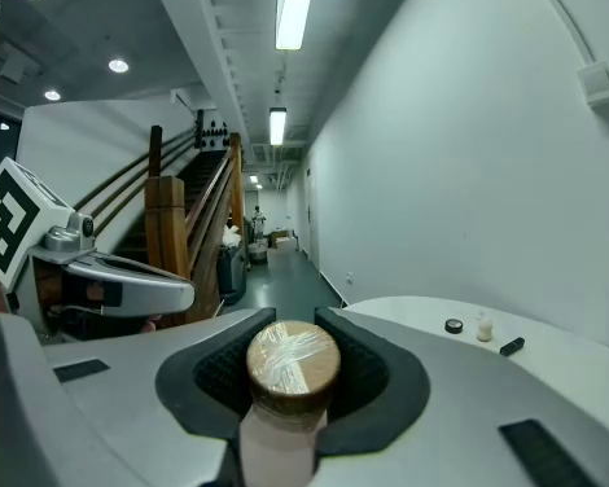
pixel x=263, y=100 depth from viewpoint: 2.28 metres
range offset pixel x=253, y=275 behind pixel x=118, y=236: 1.72 metres
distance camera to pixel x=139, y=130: 2.30 metres
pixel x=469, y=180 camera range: 0.58 metres
